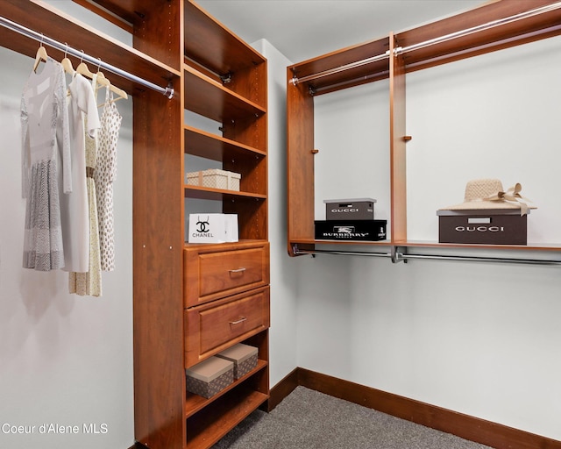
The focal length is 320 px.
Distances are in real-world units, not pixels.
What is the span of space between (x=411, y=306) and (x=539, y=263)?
2.44 ft

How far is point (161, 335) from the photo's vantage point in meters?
1.49

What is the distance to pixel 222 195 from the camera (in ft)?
5.95

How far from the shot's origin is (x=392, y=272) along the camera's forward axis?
2076 mm

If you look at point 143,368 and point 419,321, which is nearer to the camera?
point 143,368

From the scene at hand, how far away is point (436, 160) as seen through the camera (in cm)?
191

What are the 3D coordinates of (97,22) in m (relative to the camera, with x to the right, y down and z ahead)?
(-0.85, -0.94, 1.46)

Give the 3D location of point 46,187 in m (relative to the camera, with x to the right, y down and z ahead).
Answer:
(-0.76, -0.12, 1.03)

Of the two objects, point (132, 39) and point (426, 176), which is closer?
point (132, 39)

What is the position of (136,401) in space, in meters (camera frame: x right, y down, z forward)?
(-0.73, 0.90, 1.61)

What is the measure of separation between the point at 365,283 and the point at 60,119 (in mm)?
1890

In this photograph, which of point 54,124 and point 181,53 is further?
point 181,53

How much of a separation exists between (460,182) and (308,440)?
1728 millimetres

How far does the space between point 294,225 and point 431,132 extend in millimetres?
1018

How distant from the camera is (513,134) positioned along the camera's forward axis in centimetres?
171

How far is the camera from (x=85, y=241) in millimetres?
1070

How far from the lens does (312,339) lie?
239cm

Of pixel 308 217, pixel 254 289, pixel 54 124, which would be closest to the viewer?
pixel 54 124

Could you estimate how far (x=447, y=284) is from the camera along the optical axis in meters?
1.90

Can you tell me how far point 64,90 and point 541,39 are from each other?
2213mm

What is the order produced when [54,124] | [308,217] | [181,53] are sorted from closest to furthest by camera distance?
[54,124] → [181,53] → [308,217]

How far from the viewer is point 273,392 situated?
84.2 inches

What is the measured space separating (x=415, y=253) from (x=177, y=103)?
1580 millimetres
